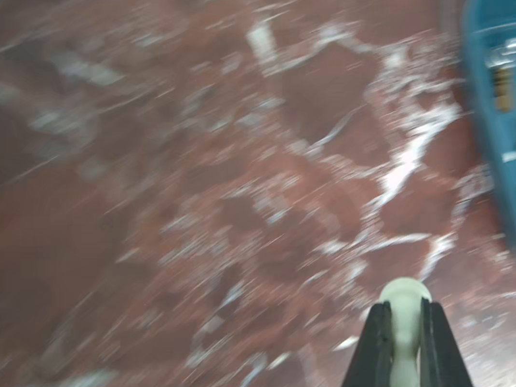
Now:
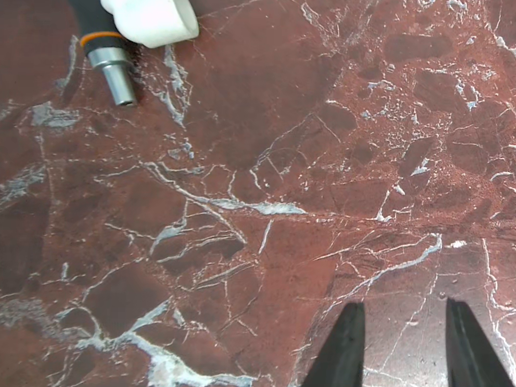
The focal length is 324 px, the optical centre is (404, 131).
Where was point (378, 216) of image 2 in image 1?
[189, 362]
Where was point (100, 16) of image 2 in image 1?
out of view
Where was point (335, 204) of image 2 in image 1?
[143, 362]
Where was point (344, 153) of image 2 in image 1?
[148, 306]
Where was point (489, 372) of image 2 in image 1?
on the gripper
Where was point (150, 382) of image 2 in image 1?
out of view
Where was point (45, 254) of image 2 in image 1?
out of view
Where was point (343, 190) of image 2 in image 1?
[150, 344]
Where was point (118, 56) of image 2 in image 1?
out of view
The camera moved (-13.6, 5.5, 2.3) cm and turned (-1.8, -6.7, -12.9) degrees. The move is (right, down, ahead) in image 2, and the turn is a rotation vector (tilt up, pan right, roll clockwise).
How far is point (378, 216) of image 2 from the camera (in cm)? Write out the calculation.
In image 1: (189, 362)
Lens distortion: small, but non-square pixels can throw off triangulation
Estimated depth ≈ 23.1 cm
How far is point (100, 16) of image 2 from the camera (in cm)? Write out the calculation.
In image 1: out of view, so can't triangulate
Estimated depth ≈ 21.7 cm
